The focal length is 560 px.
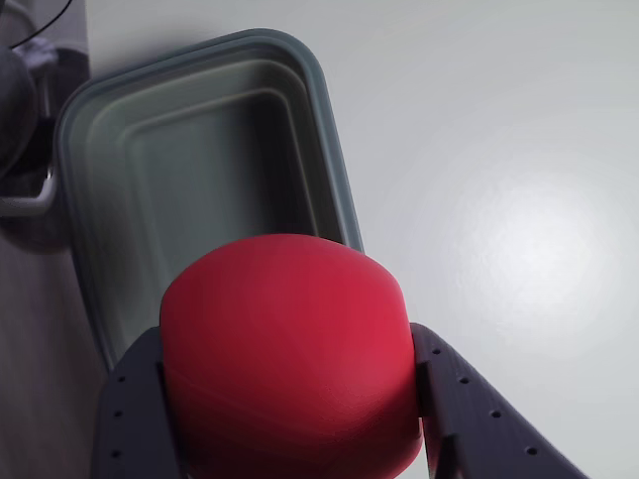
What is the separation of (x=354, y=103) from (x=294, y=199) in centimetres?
6.1

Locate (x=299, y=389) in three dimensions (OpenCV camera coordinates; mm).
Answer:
(-4, 27, 98)

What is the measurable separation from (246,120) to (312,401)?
0.616 feet

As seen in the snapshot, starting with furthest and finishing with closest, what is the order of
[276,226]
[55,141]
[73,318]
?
[73,318]
[276,226]
[55,141]

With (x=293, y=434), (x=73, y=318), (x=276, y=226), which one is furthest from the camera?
(x=73, y=318)

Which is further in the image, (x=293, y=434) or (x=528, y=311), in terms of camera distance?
(x=528, y=311)

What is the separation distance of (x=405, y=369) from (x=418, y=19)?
0.738 feet

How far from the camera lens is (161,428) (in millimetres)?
88

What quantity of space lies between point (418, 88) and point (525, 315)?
13.1 centimetres

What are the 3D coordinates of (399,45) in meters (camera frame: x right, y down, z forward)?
(0.041, -0.103, 0.278)

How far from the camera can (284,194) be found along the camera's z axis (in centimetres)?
26.5

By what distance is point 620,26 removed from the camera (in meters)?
0.268

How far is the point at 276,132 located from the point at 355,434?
18.5cm

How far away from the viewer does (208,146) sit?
26.3 cm

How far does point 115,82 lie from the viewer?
7.73 inches

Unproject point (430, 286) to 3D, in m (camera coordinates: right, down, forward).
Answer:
(0.056, 0.024, 0.275)

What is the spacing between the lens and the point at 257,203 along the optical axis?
26.6cm

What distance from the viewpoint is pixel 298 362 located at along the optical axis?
0.099 meters

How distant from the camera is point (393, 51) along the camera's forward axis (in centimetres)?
27.8

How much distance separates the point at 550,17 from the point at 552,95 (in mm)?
50

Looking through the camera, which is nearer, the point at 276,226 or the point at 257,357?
the point at 257,357

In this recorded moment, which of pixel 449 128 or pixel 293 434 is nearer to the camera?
pixel 293 434

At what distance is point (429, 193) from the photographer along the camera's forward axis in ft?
0.905
